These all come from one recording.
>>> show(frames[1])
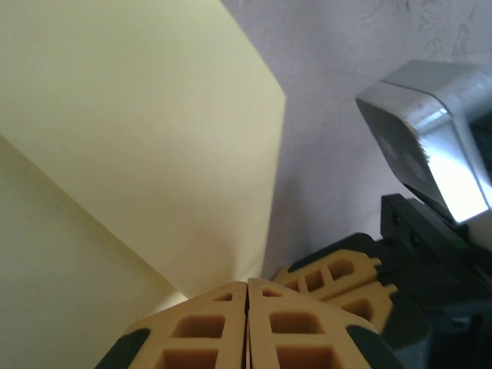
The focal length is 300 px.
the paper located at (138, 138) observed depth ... 81 mm
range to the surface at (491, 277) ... 98 mm
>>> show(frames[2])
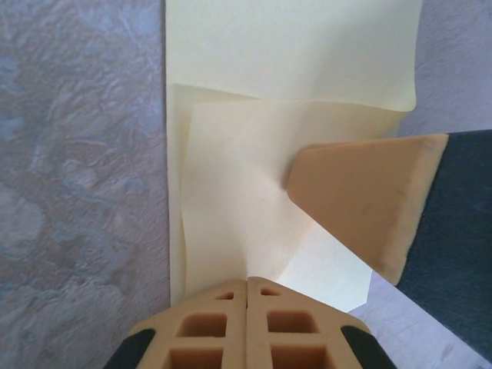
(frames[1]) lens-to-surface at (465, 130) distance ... 70 mm
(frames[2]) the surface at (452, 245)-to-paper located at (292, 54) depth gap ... 21 mm
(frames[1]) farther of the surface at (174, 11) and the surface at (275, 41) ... the surface at (275, 41)
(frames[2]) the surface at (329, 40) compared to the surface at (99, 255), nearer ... the surface at (99, 255)
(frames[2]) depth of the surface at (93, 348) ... 74 mm
